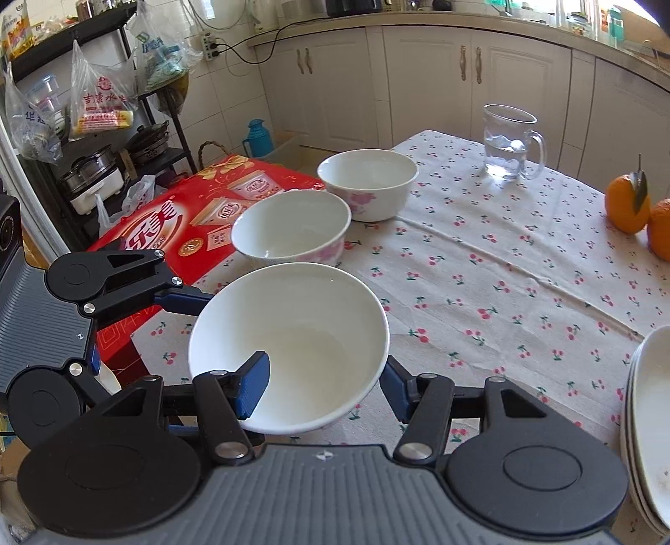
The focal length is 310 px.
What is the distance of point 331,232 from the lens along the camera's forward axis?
291mm

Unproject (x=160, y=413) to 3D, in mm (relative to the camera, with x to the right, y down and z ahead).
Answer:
(-42, 32, 67)

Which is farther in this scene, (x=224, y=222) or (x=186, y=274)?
(x=224, y=222)

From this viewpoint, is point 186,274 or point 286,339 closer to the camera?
point 286,339

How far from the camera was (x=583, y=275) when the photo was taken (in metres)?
0.241

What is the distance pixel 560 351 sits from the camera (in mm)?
197

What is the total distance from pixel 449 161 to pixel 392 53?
0.937 m

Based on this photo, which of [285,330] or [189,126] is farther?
[189,126]

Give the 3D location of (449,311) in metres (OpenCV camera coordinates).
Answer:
(0.104, 0.019, 0.244)

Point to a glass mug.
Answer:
(509,143)

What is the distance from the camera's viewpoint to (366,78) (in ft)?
3.751

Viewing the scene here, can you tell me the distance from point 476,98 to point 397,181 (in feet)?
3.048

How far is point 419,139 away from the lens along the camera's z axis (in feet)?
1.617

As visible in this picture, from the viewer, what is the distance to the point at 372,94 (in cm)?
118.4

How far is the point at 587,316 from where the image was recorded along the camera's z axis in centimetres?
21.1

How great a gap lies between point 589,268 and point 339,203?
0.282m

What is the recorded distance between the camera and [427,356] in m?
0.220

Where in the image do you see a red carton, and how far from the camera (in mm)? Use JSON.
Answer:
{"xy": [189, 210], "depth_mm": 492}

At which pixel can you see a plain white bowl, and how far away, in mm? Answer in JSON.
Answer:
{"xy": [293, 331], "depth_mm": 186}

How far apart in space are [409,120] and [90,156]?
51.35 inches
